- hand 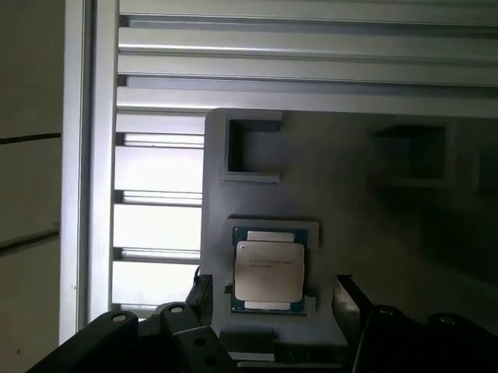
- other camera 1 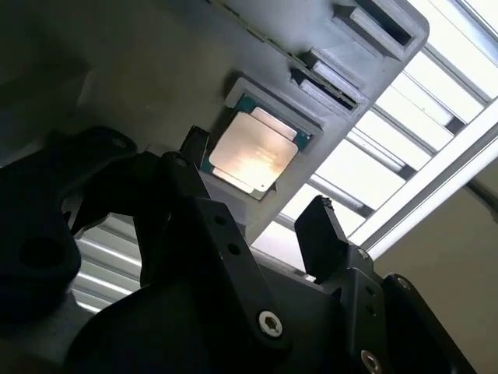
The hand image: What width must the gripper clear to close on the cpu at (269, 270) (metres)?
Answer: 0.043 m.
